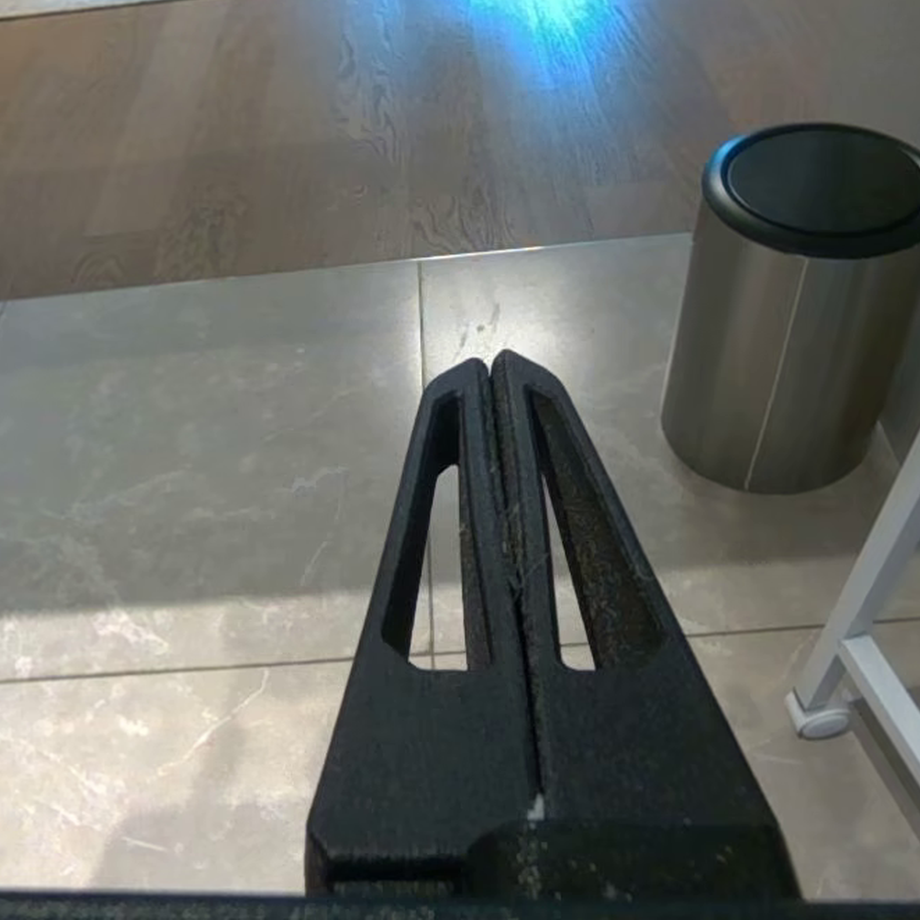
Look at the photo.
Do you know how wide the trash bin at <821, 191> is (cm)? Around 20.4 centimetres.
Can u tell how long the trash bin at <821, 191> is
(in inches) Around 14.3 inches.
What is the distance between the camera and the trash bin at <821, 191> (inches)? Around 30.6 inches.
